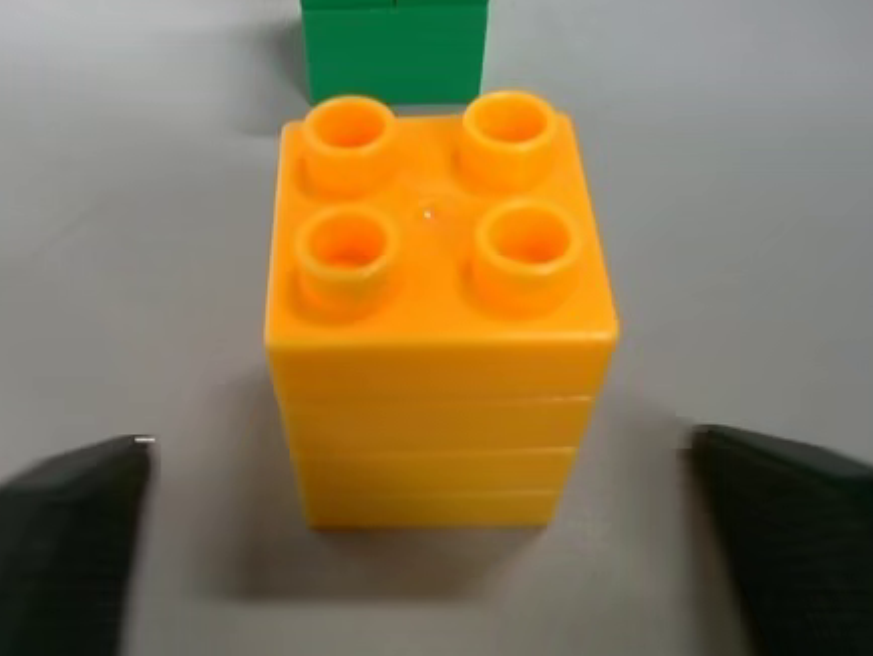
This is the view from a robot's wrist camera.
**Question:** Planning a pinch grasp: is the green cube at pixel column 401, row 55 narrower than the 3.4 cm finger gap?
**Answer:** Yes

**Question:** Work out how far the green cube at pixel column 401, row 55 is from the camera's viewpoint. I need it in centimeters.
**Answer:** 13.1 cm

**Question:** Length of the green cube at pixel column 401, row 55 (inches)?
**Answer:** 1.2 in

